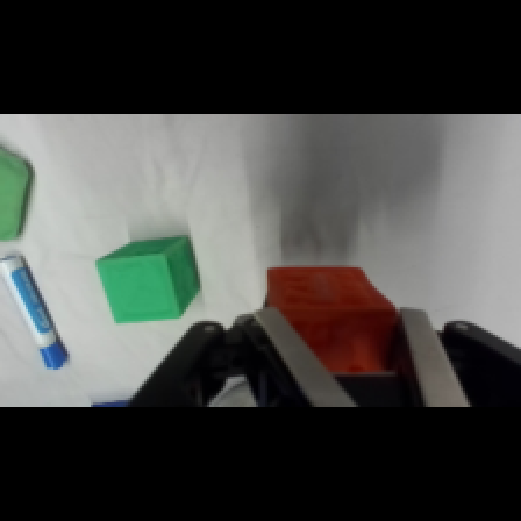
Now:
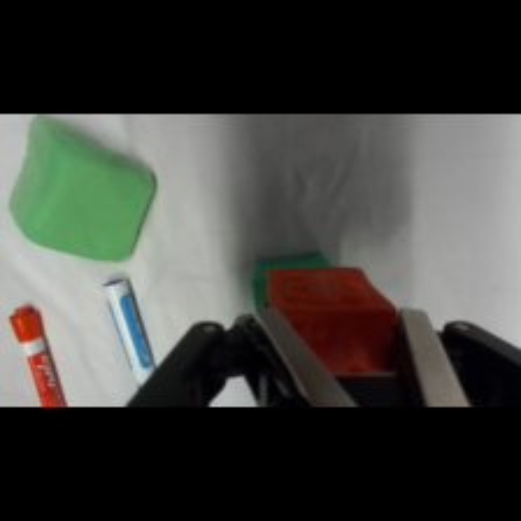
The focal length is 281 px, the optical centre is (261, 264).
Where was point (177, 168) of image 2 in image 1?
[51, 157]
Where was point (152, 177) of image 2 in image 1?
[26, 166]
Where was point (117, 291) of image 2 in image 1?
[8, 266]
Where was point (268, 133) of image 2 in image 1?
[126, 126]
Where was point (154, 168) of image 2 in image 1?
[30, 159]
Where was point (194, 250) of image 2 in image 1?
[75, 231]
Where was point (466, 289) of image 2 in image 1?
hidden
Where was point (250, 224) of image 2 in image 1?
[120, 209]
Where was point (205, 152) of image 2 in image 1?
[73, 143]
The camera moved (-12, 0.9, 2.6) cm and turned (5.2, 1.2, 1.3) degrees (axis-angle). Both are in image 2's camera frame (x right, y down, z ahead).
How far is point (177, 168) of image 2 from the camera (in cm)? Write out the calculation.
In image 1: (51, 157)
Lens distortion: small
Corrected for the turn = (51, 157) rotated by (-5.2, -1.2, -1.3) degrees = (46, 189)
Shift in x = 46 - 177 = -131 px
Pixels from centre = 46 - 261 = -215 px
Depth = (focal length * move right - pixels from centre * move ahead) / shift = (281 * (-12) - (-215) * 2.6) / (-131) = (-3372 - (-559)) / (-131) = -2813 / (-131) = 21.5 cm
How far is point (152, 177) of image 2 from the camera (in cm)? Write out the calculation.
In image 1: (26, 166)
Lens distortion: small
Corrected for the turn = (26, 166) rotated by (-5.2, -1.2, -1.3) degrees = (20, 198)
Shift in x = 20 - 152 = -132 px
Pixels from centre = 20 - 261 = -241 px
Depth = (focal length * move right - pixels from centre * move ahead) / shift = (281 * (-12) - (-241) * 2.6) / (-132) = (-3372 - (-626.6)) / (-132) = -2745.4 / (-132) = 20.8 cm
